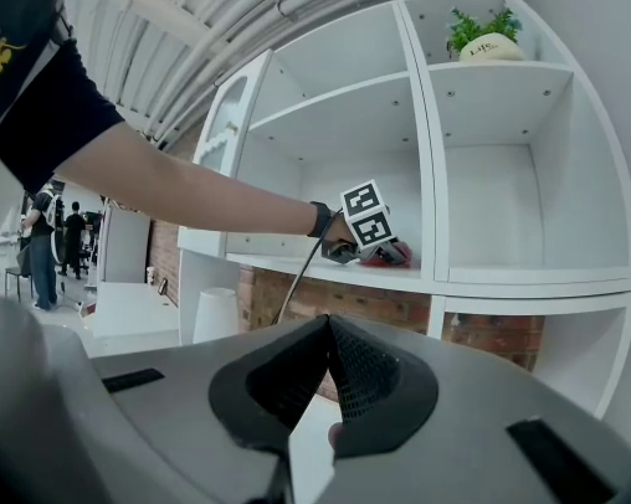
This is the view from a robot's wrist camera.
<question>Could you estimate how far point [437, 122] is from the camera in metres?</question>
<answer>~0.177 metres</answer>
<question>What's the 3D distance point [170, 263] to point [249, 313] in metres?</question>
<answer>~1.203 metres</answer>
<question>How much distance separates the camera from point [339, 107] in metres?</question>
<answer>~0.300 metres</answer>
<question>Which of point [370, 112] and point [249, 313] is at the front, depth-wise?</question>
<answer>Point [370, 112]</answer>
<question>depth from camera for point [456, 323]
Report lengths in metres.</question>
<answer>~0.414 metres</answer>
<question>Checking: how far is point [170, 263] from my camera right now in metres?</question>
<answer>~1.492 metres</answer>
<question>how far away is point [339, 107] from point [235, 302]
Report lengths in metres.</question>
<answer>~0.616 metres</answer>
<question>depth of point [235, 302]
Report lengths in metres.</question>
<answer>~0.596 metres</answer>
